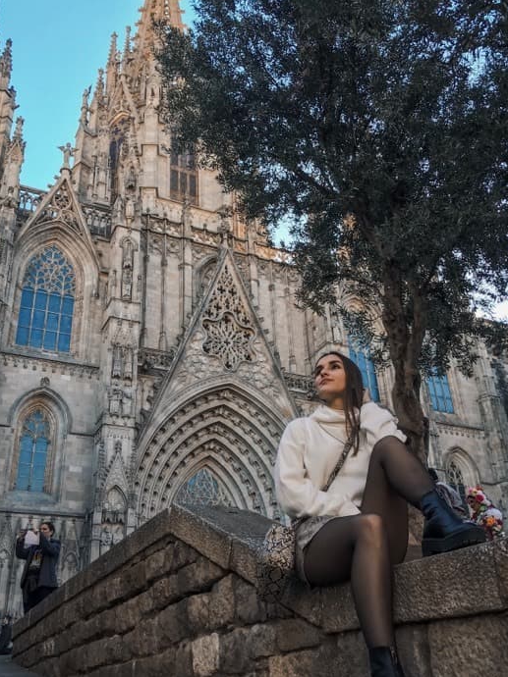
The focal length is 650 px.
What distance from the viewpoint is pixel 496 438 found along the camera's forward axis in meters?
25.2

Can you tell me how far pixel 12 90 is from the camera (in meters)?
24.6

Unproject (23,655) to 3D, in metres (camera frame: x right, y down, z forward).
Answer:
(-2.67, 3.67, 7.50)

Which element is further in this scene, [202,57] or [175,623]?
[202,57]

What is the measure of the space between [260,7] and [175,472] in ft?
43.8

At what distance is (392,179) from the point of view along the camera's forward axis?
9.27m

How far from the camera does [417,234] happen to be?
28.2ft

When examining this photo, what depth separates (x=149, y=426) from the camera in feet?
61.7

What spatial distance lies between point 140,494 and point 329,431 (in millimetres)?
15919

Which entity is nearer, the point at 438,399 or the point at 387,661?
the point at 387,661

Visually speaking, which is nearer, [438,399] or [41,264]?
[41,264]

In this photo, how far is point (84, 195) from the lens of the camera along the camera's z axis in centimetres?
2492

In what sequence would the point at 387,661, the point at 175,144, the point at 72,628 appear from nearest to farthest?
the point at 387,661 → the point at 72,628 → the point at 175,144

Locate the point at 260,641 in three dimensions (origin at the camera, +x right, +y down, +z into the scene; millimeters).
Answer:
(36, 1569, 3359)

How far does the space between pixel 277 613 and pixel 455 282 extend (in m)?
7.32

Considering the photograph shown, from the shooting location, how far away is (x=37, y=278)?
20.5 meters

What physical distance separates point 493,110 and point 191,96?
208 inches

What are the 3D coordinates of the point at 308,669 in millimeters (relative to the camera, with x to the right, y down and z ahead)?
(251, 1538, 3011)

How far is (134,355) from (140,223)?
5101mm

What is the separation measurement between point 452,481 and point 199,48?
61.9 ft

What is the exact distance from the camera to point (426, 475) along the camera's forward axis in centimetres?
284

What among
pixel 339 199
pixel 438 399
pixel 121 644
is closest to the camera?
pixel 121 644

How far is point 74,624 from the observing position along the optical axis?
19.5 ft
